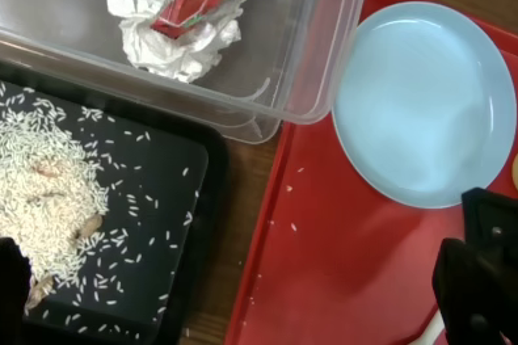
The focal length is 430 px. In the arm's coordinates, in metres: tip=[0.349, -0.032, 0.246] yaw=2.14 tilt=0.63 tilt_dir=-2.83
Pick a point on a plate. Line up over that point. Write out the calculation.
Plate: at (424, 109)
Spot straight below the gripper: (169, 197)
Error right in the image ≈ 0.231 m
Error up in the image ≈ 0.080 m
Image right, in the arm's axes = (cos(yaw), sin(yaw)) = (cos(2.14), sin(2.14)) = (-0.539, 0.842)
Image up, in the arm's axes = (-sin(yaw), cos(yaw)) = (-0.842, -0.539)
Move = error right × image right + error up × image up = 0.231 × (-0.539, 0.842) + 0.080 × (-0.842, -0.539) = (-0.192, 0.151) m
Goal = tip + move = (0.349, -0.032) + (-0.192, 0.151) = (0.157, 0.119) m
Distance to move = √((-0.192)² + 0.151²) = 0.244 m
Lined up already (within 0.02 m)? 0.244 ≥ 0.02, so no
